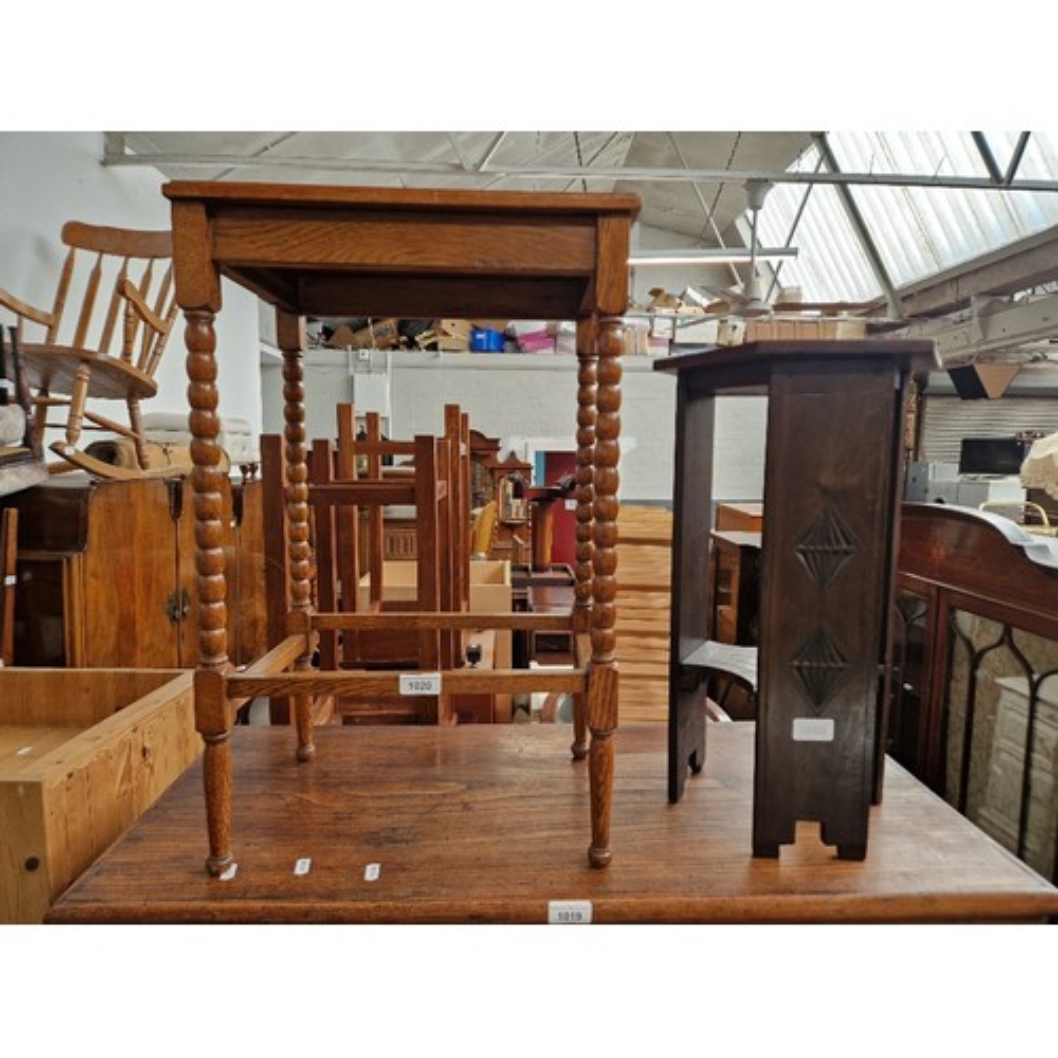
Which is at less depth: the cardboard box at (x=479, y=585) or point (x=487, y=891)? Point (x=487, y=891).
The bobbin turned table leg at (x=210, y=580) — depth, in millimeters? 964 millimeters.
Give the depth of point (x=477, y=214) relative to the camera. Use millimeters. 928 millimeters.
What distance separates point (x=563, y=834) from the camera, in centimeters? 105.5 centimeters.
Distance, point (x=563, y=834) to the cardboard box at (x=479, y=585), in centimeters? 90.7 centimeters.
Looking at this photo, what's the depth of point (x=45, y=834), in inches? 39.1 inches.
